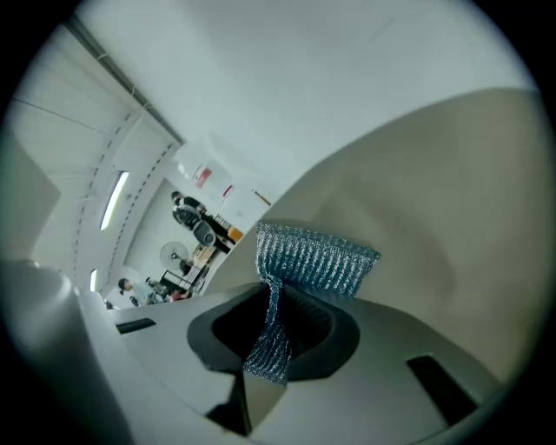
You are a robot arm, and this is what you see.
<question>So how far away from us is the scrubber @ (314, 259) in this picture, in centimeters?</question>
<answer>approx. 10.7 centimeters</answer>
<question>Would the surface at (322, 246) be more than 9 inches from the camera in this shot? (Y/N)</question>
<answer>N</answer>
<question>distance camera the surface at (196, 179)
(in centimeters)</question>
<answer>approx. 86.8 centimeters</answer>
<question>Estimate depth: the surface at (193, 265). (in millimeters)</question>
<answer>approx. 3434 millimeters</answer>
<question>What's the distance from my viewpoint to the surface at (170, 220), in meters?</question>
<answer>approx. 3.132 meters</answer>
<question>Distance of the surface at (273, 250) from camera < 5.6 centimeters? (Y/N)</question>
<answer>N</answer>
